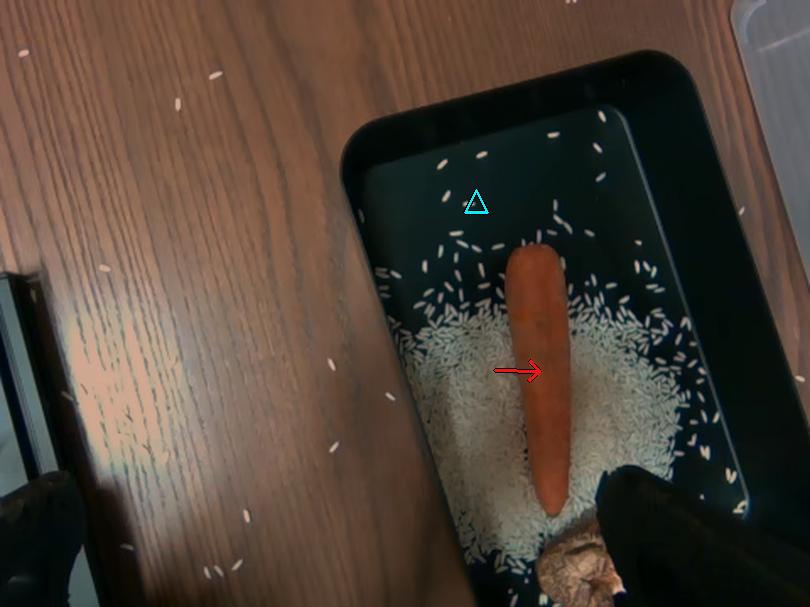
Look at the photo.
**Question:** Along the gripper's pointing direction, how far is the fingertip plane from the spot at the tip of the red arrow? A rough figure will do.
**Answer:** 15 cm

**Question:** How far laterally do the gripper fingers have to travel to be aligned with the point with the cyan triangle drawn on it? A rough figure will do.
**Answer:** 7 cm to the right

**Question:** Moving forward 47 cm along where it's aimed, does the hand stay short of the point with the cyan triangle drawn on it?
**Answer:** no

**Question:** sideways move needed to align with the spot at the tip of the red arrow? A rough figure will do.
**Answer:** 10 cm to the right

